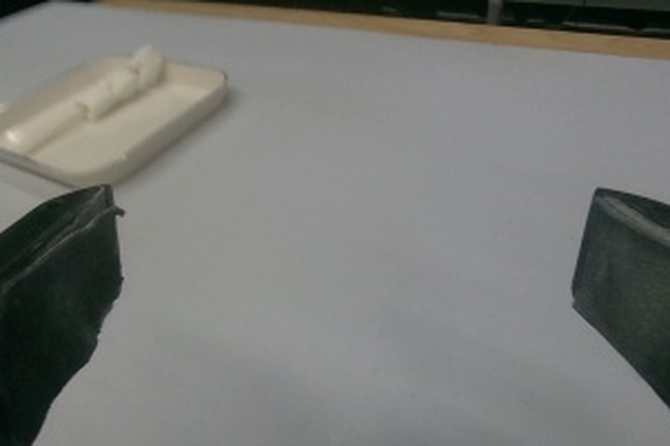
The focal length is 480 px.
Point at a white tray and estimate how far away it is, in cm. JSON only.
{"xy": [87, 154], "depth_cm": 32.6}
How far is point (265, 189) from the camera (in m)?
0.279
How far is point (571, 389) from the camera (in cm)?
16.9
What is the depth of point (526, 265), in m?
0.215
